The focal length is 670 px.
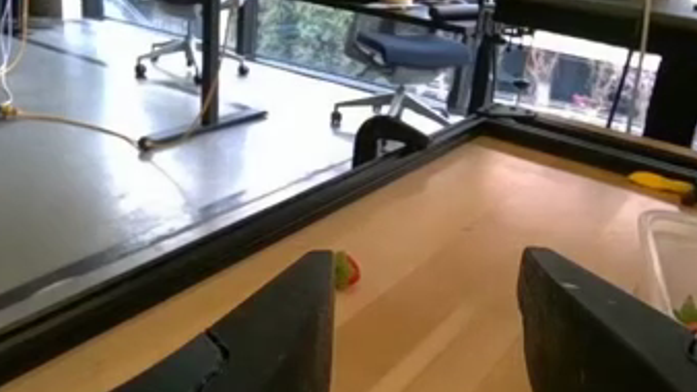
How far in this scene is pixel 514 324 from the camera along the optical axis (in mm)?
424

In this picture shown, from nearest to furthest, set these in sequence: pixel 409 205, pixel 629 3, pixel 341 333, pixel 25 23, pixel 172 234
pixel 341 333
pixel 409 205
pixel 629 3
pixel 172 234
pixel 25 23

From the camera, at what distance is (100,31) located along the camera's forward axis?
14.075 feet

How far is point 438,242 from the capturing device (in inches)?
20.50

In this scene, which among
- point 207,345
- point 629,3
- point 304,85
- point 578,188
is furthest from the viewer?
point 304,85

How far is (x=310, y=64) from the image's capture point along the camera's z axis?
3630mm

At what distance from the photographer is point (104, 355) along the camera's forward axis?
0.36 metres

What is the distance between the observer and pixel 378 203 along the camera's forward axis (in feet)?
1.88

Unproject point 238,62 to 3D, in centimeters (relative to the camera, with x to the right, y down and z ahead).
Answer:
(-60.5, -73.4, 366.6)

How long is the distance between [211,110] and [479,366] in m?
2.83

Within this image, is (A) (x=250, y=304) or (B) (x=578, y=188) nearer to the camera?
(A) (x=250, y=304)

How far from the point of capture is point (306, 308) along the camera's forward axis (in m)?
0.08

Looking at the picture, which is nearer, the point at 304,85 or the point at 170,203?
the point at 170,203

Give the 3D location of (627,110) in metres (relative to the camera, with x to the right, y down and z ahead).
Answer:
(0.441, -0.135, 1.033)

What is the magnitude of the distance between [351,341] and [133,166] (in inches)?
91.82

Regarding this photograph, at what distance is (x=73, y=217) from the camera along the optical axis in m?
2.17

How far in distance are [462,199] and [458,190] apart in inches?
0.63

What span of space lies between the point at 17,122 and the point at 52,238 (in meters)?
1.09

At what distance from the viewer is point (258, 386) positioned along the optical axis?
0.211ft

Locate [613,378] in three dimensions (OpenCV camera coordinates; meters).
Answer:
(0.029, 0.020, 0.072)

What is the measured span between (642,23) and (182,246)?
0.80 meters

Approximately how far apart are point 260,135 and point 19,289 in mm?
1422

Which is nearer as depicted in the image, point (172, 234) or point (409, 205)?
point (409, 205)
